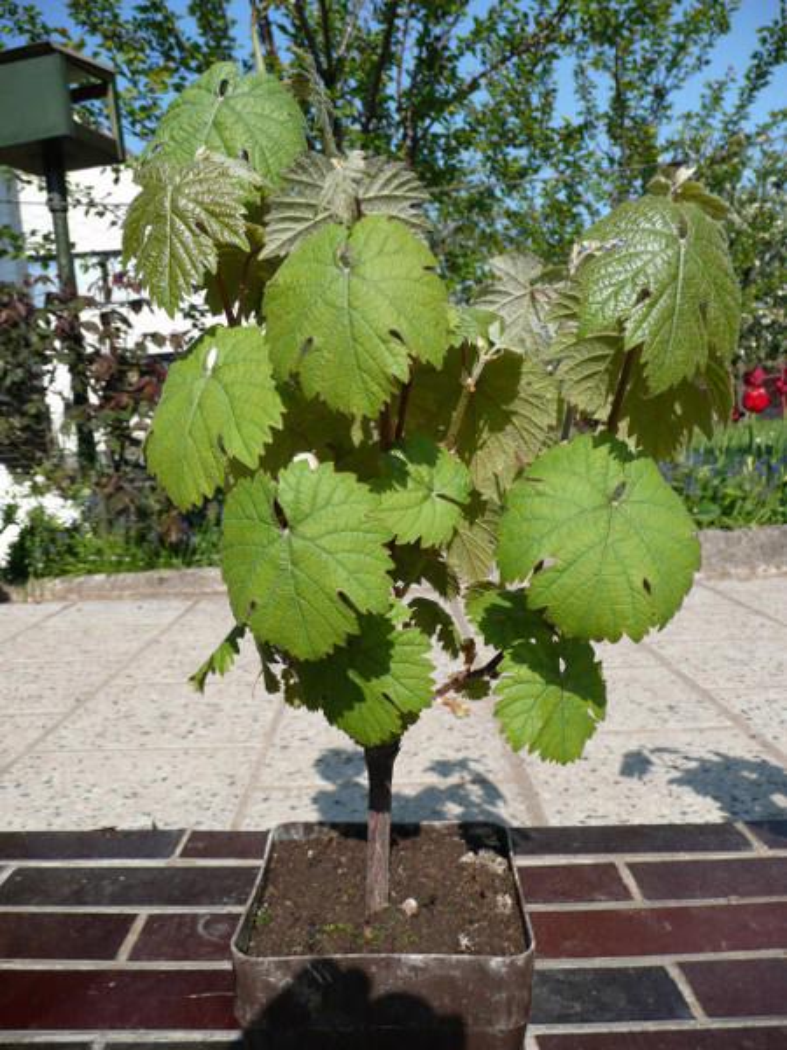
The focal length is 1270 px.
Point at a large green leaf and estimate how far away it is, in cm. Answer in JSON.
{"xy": [598, 539], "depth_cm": 95.2}
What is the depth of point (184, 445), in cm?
96.2
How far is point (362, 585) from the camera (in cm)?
92.8
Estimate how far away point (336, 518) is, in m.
0.94
